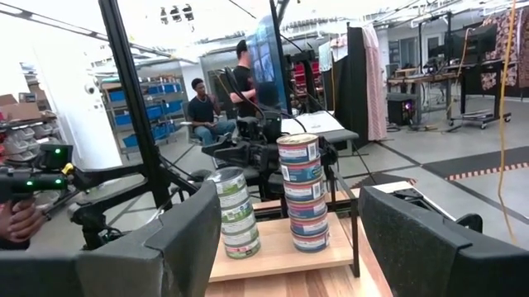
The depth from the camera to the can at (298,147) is 0.51 m.
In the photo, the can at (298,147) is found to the right of the gripper.
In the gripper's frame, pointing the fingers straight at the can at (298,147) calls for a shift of 0.05 m right and 0.11 m down.
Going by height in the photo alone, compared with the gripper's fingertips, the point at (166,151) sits higher.
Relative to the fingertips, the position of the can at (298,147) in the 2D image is higher.
